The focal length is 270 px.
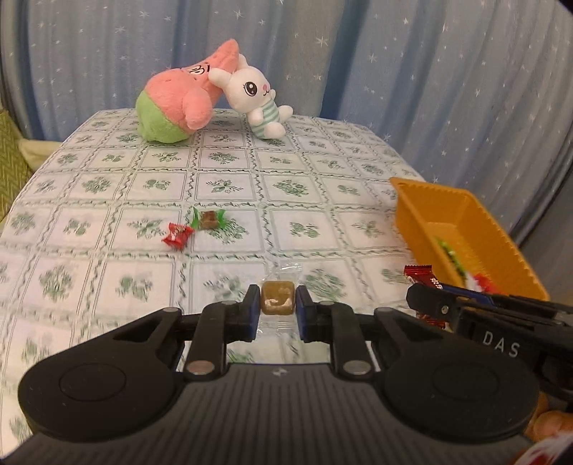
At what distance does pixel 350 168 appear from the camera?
1.628ft

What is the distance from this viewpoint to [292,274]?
28.6 centimetres

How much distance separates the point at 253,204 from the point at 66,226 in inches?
10.11

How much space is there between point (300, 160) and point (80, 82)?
0.886 metres

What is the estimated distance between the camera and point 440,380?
1.90 inches

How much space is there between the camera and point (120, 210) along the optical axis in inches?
11.92

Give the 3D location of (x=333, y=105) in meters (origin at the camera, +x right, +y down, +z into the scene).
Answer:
(0.166, -0.374, 0.756)

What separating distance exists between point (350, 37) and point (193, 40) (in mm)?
474

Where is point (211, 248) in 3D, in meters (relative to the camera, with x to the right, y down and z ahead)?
(-0.076, 0.024, 0.293)

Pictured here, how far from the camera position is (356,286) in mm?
287

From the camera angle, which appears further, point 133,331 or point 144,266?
point 144,266

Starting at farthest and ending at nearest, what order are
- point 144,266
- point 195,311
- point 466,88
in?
point 466,88, point 144,266, point 195,311

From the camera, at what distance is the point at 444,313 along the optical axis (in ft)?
0.405

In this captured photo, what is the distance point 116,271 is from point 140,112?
30.5 centimetres

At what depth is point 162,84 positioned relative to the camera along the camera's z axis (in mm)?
380

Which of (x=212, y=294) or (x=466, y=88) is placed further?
(x=466, y=88)

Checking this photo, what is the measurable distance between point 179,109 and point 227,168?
5.09 inches

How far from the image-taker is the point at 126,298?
8.74 inches

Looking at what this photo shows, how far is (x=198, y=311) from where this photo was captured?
23.2 centimetres

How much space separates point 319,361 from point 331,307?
147 mm

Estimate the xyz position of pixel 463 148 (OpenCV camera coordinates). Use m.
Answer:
(0.635, -0.269, 0.733)

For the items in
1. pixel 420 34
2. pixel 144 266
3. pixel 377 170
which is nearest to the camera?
pixel 144 266

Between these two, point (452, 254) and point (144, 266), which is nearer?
point (144, 266)
